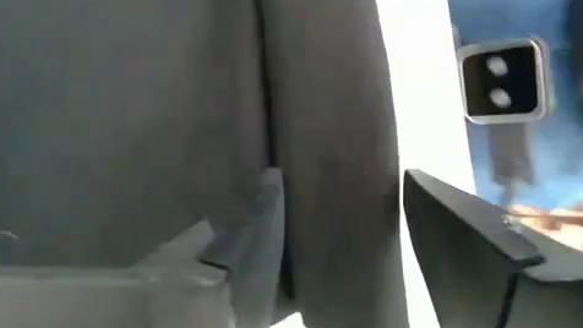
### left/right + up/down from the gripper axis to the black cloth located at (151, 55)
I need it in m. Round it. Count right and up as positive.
-0.06, 0.04

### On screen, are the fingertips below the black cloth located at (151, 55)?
yes

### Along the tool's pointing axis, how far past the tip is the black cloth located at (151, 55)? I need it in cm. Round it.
2

